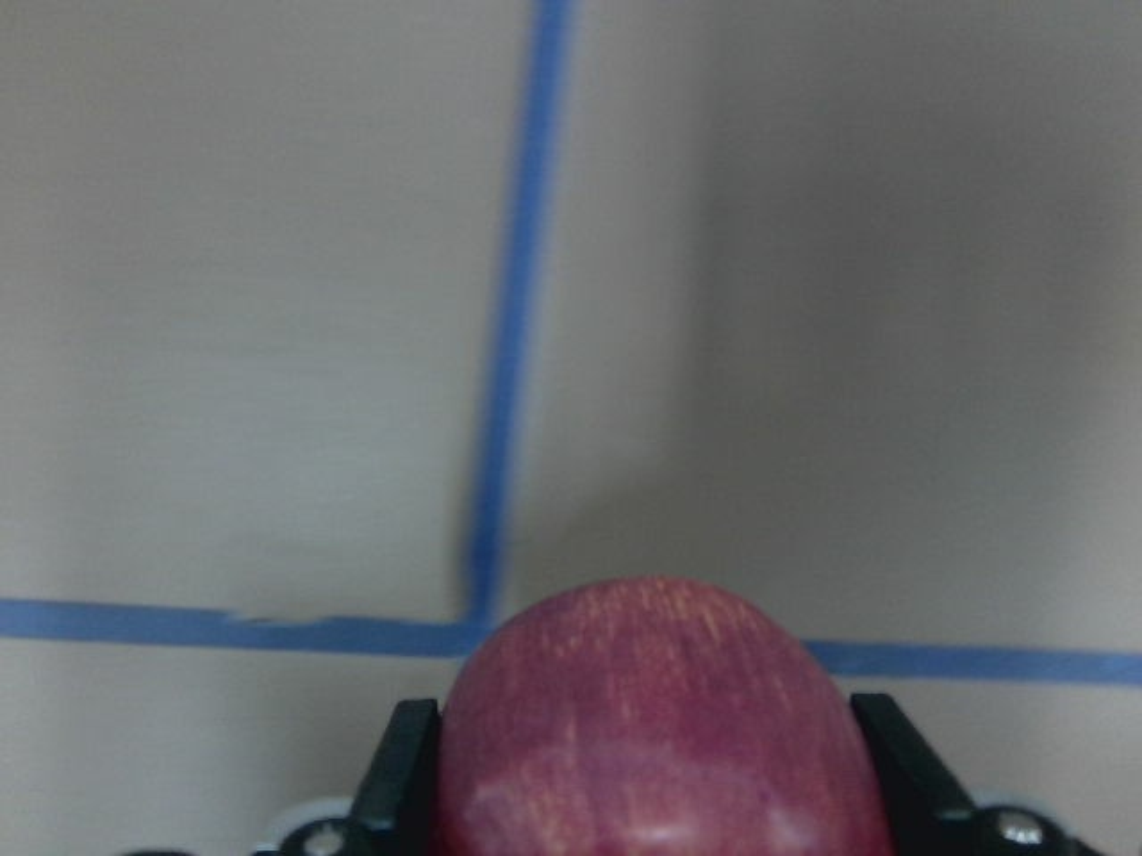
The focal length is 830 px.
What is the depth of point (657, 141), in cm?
21.7
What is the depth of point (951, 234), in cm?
22.6
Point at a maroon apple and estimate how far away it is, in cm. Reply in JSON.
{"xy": [639, 714], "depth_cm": 11.4}
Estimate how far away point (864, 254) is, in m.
0.224
